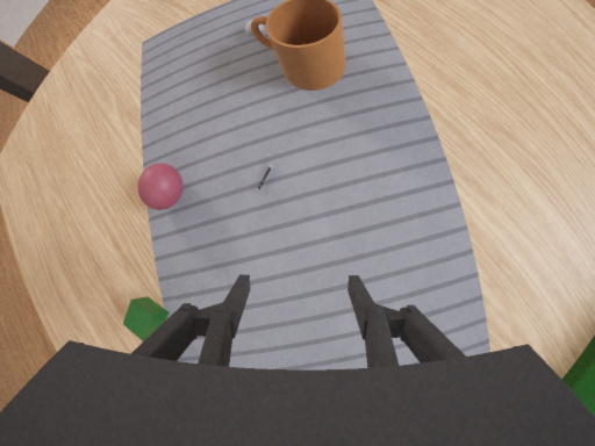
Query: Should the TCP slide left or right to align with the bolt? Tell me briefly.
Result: I'd say left.
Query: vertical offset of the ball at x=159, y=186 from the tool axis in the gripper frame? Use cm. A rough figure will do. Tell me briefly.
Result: You need 3 cm up.
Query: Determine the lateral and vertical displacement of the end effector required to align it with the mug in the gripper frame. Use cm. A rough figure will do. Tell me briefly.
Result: I'd say 0 cm to the right and 22 cm up.
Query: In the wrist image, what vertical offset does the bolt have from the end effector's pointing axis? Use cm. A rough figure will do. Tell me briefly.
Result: Nudge it 3 cm up.
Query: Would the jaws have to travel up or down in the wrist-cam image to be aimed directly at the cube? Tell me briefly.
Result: That's a move down.
